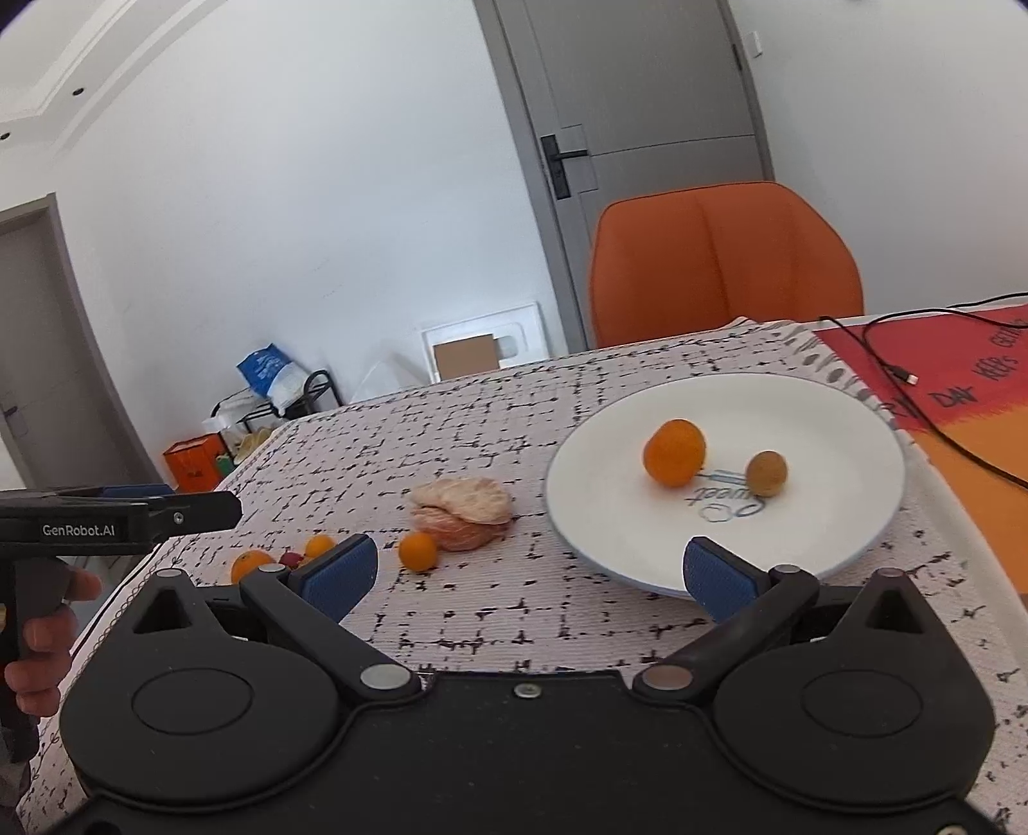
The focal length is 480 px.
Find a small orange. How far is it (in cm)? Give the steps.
Pixel: (676, 450)
Endpoints: (653, 478), (697, 427)
Size in pixels = √((697 − 653)² + (478 − 427)²) = 67 px
Real size ≈ 4.0 cm
Distance = focal length × real size / size in pixels = 480 × 4.0 / 67 = 28.7 cm
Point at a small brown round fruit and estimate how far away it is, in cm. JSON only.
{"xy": [765, 471], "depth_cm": 24.6}
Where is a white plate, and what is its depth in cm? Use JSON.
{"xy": [629, 526], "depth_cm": 26.5}
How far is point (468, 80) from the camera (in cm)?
136.9
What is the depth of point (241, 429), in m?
1.958
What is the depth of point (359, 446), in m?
0.482
